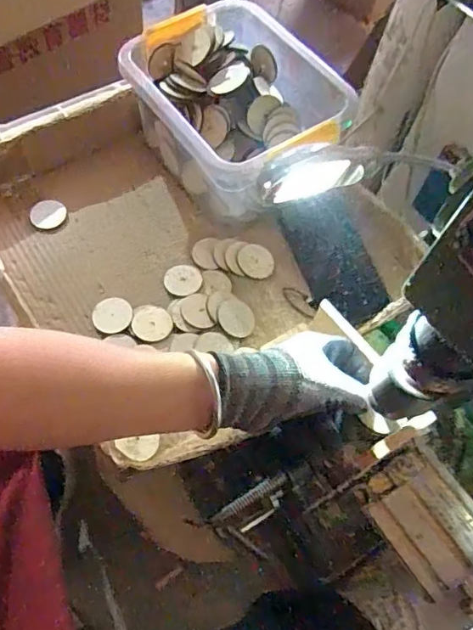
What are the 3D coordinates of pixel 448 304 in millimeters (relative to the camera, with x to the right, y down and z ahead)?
(111, -5, 296)

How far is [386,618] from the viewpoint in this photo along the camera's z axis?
1.888ft

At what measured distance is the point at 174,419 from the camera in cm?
36.5

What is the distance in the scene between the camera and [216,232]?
61.2 cm

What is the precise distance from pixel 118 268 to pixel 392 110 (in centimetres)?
69.0

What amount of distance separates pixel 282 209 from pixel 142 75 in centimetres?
21.5

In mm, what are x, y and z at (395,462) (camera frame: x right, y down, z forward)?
(147, 143, 512)

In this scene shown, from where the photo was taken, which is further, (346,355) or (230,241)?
(230,241)

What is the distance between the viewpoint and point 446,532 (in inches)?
19.72

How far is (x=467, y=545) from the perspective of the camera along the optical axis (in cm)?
49.9

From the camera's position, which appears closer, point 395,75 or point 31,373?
point 31,373

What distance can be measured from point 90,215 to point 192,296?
17.5 centimetres

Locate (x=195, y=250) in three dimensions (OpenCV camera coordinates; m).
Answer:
(-0.052, -0.075, 0.602)

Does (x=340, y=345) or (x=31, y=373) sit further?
(x=340, y=345)

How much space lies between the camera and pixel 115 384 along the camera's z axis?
0.338 m

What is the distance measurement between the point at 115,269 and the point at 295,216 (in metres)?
0.217

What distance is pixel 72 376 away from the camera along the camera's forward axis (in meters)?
0.323

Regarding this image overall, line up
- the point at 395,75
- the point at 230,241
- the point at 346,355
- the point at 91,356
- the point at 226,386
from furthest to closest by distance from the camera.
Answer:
the point at 395,75 > the point at 230,241 > the point at 346,355 > the point at 226,386 > the point at 91,356

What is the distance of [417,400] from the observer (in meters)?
0.391

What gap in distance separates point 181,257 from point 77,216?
0.460 feet

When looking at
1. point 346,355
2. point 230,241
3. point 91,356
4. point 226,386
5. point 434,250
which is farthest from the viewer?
point 230,241

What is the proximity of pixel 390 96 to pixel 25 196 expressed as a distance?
2.279 feet

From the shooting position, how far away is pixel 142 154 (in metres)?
0.681
